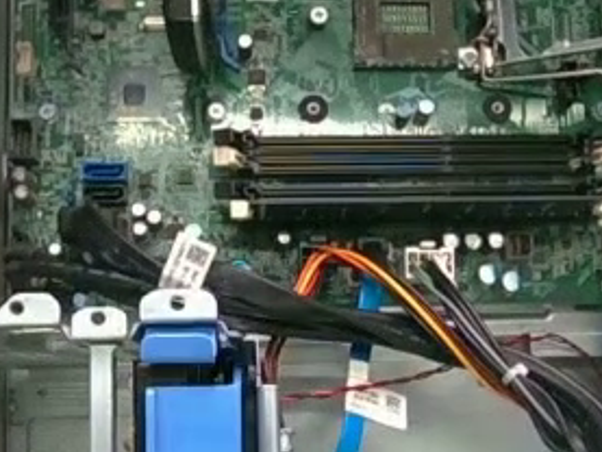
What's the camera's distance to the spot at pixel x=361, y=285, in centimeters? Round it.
31

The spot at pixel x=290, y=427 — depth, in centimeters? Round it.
34

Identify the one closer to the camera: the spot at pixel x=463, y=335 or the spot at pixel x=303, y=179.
spot at pixel x=463, y=335

